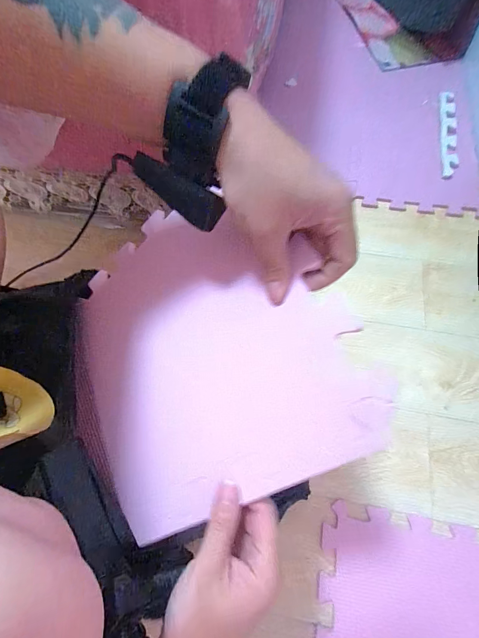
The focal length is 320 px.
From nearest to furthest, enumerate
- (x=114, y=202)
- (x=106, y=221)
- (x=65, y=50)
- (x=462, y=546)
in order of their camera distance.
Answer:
(x=65, y=50) < (x=462, y=546) < (x=114, y=202) < (x=106, y=221)

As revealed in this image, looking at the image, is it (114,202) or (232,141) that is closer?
(232,141)

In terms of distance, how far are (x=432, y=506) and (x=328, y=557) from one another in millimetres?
168

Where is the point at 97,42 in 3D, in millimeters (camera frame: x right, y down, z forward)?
(-79, -153, 174)

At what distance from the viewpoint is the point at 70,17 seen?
172 millimetres

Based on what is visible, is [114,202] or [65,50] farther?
[114,202]

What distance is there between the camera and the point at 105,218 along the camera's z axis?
0.630 m

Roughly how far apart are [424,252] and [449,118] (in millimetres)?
377

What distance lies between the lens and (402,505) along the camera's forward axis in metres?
0.460

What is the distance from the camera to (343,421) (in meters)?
0.503

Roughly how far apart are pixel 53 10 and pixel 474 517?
0.688 metres

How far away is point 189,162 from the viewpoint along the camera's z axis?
0.213 metres

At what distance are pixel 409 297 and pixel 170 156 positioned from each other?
0.530 metres

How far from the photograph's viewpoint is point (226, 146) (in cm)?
18.9

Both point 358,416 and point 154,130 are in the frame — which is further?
point 358,416

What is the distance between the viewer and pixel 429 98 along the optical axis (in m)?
0.765

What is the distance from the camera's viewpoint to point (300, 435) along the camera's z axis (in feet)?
1.615

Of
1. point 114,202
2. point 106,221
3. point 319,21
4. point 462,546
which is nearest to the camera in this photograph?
point 462,546

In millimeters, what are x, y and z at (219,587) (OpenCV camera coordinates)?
(-14, 185, 216)

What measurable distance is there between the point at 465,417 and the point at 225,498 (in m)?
0.459

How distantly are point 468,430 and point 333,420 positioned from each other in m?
0.213

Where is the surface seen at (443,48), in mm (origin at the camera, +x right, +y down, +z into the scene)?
(544, -722, 841)

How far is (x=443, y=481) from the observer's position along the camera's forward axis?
47.1 centimetres
